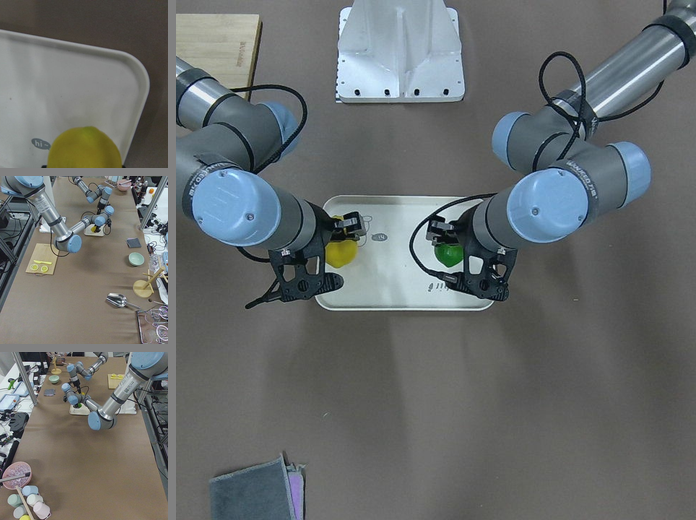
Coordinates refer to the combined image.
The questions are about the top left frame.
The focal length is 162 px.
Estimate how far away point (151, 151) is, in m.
0.181
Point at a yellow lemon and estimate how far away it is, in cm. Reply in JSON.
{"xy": [84, 148], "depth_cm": 12.3}
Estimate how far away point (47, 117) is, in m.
0.203
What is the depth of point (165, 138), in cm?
17.1
